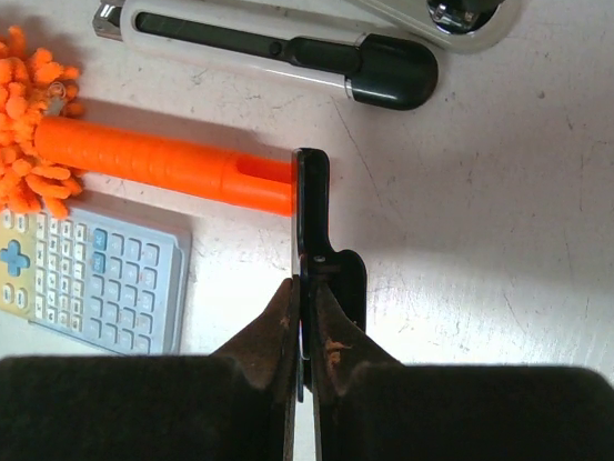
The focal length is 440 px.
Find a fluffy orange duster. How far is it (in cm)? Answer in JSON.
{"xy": [4, 92], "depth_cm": 20.6}
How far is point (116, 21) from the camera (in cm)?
21.2
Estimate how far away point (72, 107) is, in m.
0.23
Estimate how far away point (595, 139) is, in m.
0.17
